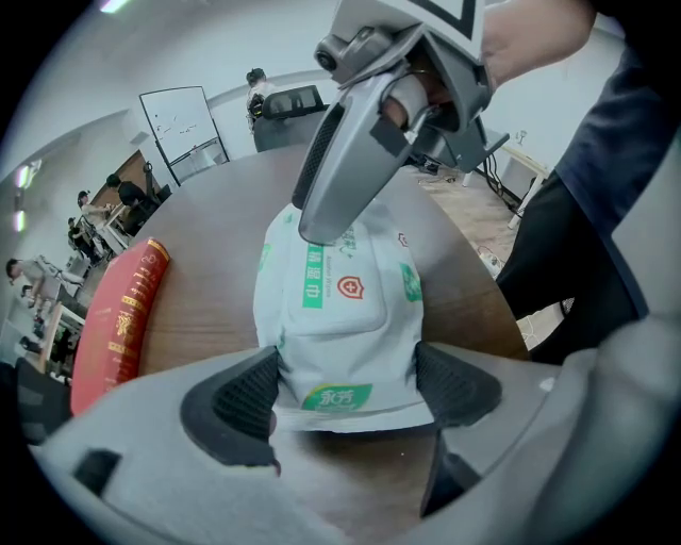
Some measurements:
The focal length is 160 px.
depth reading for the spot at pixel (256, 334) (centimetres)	12
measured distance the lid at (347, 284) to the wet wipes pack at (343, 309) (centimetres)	2
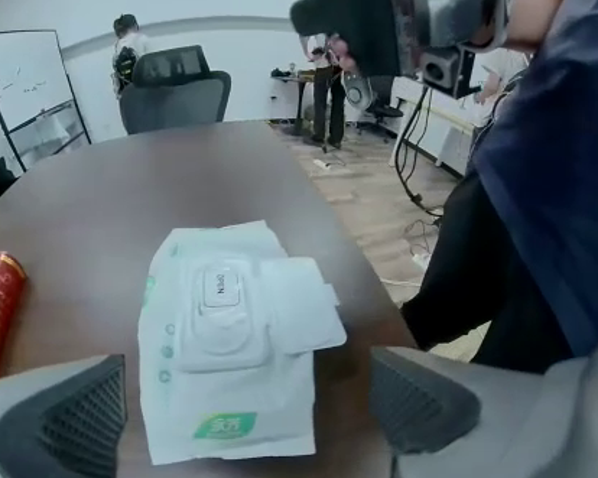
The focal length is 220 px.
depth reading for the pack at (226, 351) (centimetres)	13
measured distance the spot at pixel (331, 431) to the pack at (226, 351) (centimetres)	10
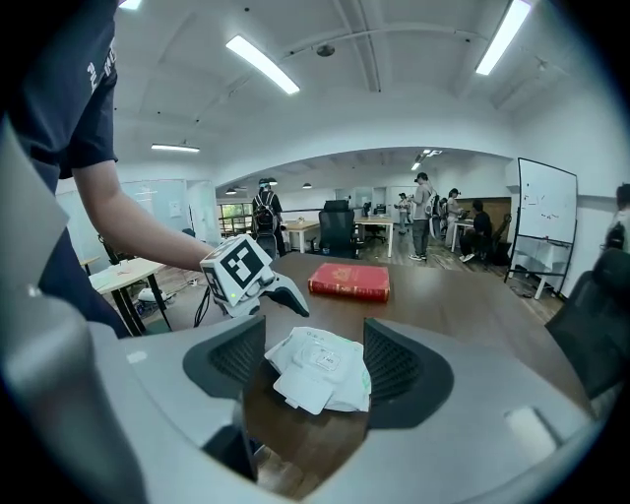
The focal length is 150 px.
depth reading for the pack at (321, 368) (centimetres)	22
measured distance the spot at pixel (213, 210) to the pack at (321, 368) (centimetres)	591
